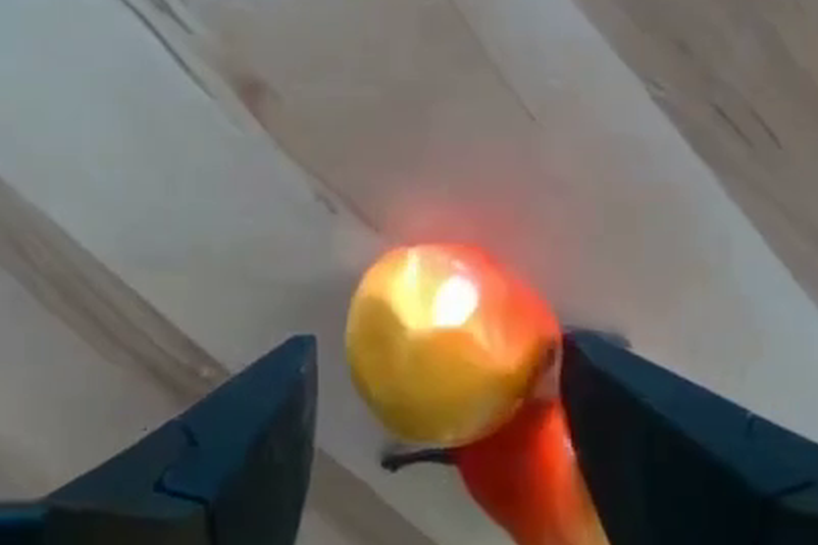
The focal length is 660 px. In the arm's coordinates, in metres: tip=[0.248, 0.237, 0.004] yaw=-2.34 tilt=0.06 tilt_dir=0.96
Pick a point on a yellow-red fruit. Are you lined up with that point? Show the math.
Yellow-red fruit: at (462, 366)
Spot straight below the gripper: (452, 356)
Gap right in the image ≈ 0.001 m
Gap up in the image ≈ 0.008 m
Image right, in the arm's axes = (cos(yaw), sin(yaw)) = (cos(-2.34), sin(-2.34)) = (-0.696, -0.718)
Image up, in the arm's axes = (-sin(yaw), cos(yaw)) = (0.718, -0.696)
Move = gap right · image right + gap up · image up = 0.001 · (-0.696, -0.718) + 0.008 · (0.718, -0.696) = (0.005, -0.006) m
Target = tip + move = (0.248, 0.237) + (0.005, -0.006) = (0.253, 0.231) m
Distance to move = √(0.005² + (-0.006)²) = 0.008 m
Lined up (within 0.02 m)? 0.008 < 0.02, so yes
